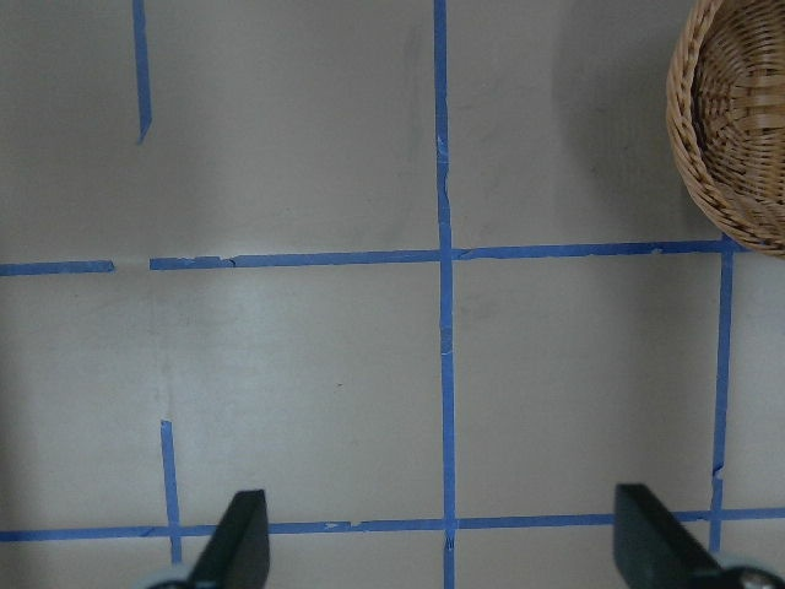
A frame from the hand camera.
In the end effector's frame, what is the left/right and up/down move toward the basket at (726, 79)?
9.8 inches to the right; 7.9 inches up.
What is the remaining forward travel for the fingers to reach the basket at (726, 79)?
12.0 inches.
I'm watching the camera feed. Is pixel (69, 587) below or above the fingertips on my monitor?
Below.
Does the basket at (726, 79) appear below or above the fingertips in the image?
Above.
